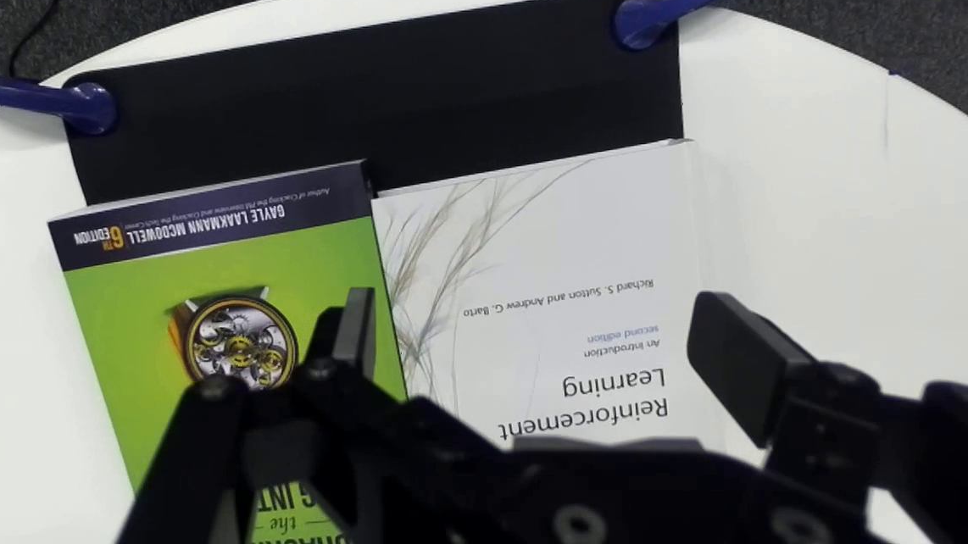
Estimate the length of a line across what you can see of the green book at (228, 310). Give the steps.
Actual span ~ 17.4 cm
Edge pixels: (90, 355), (380, 263)
Span in the image = sqrt((380 - 90)**2 + (355 - 263)**2) = 304 px
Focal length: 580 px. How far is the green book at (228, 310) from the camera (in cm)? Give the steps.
Distance from the camera = focal length * actual span / span in the image = 580 * 17.4 / 304 = 33.2 cm
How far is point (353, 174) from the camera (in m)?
0.314
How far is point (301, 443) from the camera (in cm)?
11.0
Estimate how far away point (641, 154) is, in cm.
31.8
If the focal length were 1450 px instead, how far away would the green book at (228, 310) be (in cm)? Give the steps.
Distance from the camera = focal length * actual span / span in the image = 1450 * 17.4 / 304 = 83.0 cm
